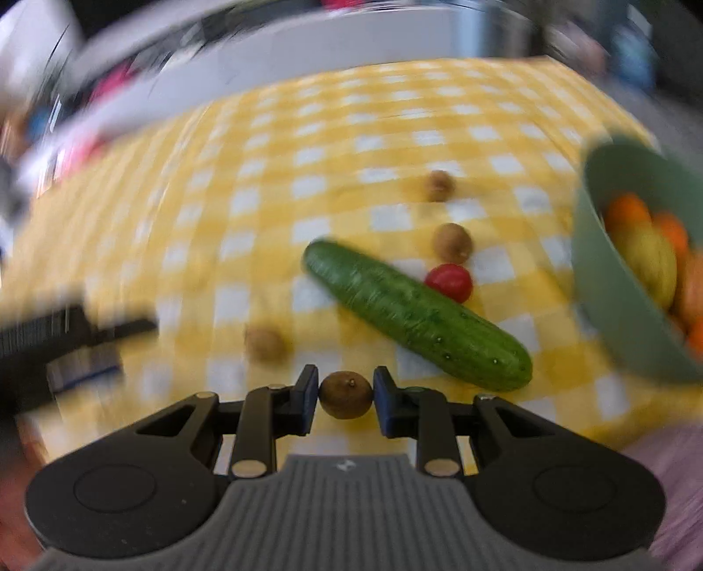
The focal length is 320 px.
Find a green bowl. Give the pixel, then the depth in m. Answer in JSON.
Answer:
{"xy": [611, 299], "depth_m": 0.137}

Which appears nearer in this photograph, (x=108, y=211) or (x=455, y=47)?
(x=108, y=211)

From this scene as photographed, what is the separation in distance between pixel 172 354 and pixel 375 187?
0.697ft

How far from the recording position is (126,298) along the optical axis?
25.9 centimetres

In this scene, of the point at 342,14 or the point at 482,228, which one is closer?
the point at 482,228

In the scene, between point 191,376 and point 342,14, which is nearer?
point 191,376

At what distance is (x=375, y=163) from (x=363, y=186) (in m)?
0.036

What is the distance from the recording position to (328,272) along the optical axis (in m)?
0.202

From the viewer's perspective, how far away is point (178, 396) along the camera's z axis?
201 millimetres

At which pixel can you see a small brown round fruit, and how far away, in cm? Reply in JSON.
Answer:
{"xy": [346, 394], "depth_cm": 12.6}

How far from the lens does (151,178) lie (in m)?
0.367

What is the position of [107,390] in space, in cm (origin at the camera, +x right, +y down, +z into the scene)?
(-19.6, 7.8, 21.2)

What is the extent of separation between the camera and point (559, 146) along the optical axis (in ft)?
0.897

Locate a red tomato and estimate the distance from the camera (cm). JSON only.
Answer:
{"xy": [449, 282], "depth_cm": 19.0}

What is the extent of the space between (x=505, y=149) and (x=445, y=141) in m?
0.062

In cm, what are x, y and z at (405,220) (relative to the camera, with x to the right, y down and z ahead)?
(4.5, -5.7, 24.6)

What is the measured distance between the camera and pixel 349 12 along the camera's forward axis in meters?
1.146

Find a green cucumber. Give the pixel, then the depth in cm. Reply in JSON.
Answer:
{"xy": [413, 314], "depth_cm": 16.9}

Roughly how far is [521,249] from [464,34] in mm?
1496

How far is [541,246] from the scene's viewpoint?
21.3 cm

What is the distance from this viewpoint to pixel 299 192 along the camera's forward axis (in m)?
0.284
